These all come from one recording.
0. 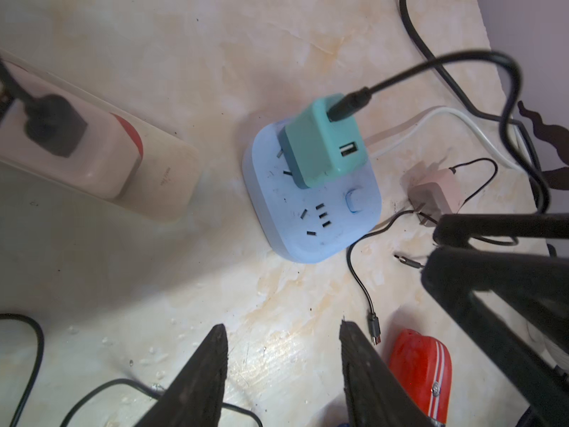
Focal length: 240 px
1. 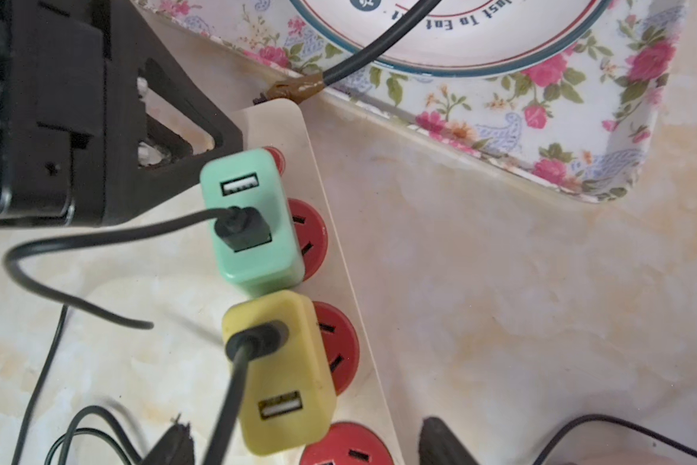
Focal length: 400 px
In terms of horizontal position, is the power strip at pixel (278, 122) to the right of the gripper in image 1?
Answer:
nope
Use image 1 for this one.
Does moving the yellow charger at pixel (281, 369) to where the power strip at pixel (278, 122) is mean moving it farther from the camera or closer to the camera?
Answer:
farther
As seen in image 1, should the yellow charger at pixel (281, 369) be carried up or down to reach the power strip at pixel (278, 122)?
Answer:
up
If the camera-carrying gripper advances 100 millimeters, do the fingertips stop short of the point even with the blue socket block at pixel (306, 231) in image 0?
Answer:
nope
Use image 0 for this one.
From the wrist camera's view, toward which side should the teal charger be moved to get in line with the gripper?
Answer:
left
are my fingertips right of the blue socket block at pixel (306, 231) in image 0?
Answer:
nope
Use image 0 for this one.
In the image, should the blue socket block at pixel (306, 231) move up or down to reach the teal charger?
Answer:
up
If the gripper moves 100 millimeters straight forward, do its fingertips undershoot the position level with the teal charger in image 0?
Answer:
nope
